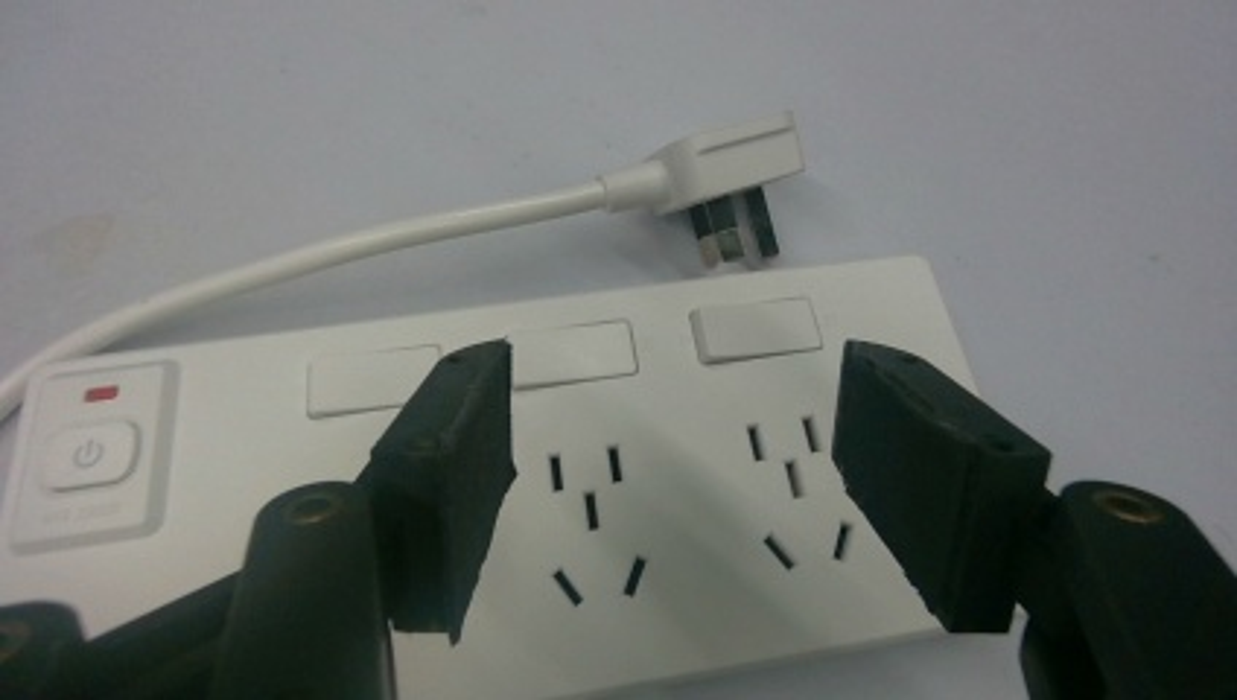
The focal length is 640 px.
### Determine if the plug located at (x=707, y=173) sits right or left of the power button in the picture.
right

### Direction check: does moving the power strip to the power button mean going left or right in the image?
left

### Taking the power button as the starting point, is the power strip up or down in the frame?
down

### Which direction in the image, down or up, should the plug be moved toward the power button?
down

